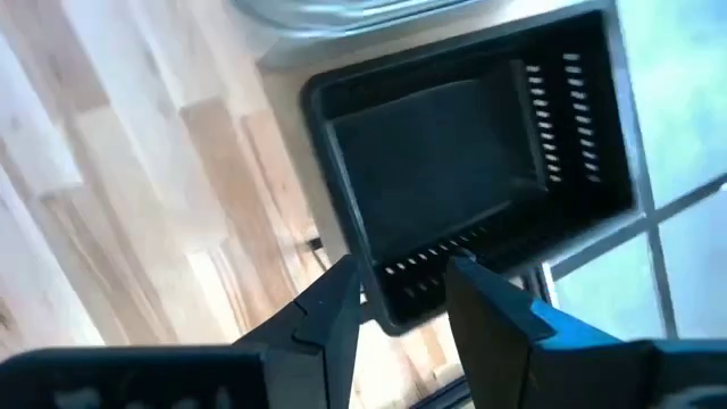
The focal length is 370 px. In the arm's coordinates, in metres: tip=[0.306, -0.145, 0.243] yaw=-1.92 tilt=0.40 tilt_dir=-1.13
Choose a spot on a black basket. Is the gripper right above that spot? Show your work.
Black basket: pixel (477, 159)
Going straight down, the gripper lands at: (334, 223)
Error right in the image ≈ 0.088 m
Error up in the image ≈ 0.038 m
Image right, in the arm's axes = (cos(yaw), sin(yaw)) = (cos(-1.92), sin(-1.92)) = (-0.342, -0.940)
Image up, in the arm's axes = (-sin(yaw), cos(yaw)) = (0.940, -0.342)
Move = error right × image right + error up × image up = 0.088 × (-0.342, -0.940) + 0.038 × (0.940, -0.342) = (0.006, -0.096) m
Goal = tip + move = (0.306, -0.145) + (0.006, -0.096) = (0.312, -0.241) m
Distance to move = √(0.006² + (-0.096)²) = 0.096 m
Lined up (within 0.02 m)? 0.096 ≥ 0.02, so no
